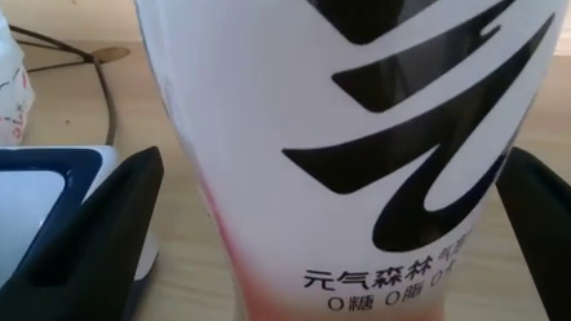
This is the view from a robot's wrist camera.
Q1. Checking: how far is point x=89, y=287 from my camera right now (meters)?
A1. Point x=89, y=287 sits about 0.076 m away.

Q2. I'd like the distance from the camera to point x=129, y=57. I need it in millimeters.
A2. That's 446 mm.

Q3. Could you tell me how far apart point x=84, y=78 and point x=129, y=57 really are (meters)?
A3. Best guess: 0.051 m.

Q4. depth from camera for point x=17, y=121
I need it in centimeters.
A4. About 28.6 cm from the camera.

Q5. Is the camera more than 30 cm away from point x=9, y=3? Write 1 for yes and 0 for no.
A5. 1

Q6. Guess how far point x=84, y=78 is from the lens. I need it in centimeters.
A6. 41.7 cm from the camera.

